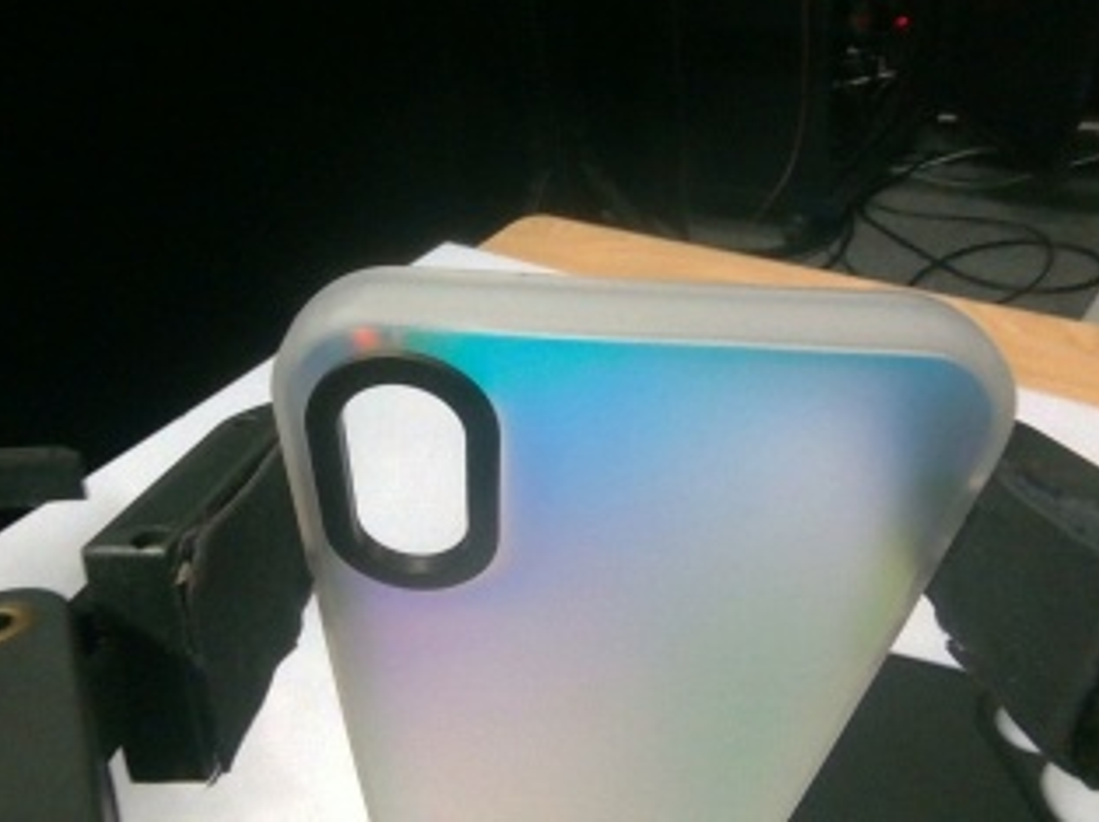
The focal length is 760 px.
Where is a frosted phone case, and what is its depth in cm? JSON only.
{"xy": [603, 666], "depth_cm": 8.6}
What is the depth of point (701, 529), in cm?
7.4
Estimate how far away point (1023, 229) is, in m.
1.567
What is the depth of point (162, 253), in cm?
104.3
